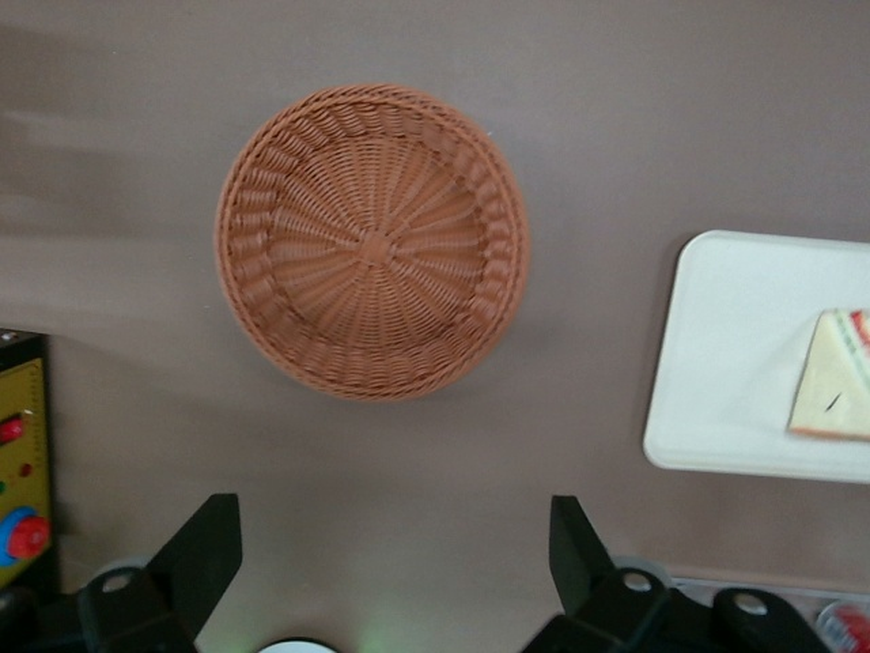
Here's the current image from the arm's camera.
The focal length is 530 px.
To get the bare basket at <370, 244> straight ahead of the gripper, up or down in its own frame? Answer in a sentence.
In the tool frame, the vertical direction toward the bare basket at <370, 244> is up.
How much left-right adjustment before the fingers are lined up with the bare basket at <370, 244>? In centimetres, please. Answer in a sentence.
Measured left/right from the fingertips, the bare basket at <370, 244> sits 5.4 centimetres to the left.
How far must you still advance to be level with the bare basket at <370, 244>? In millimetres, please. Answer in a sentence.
Only counting the approach direction, the bare basket at <370, 244> is forward of the fingertip plane by 383 millimetres.
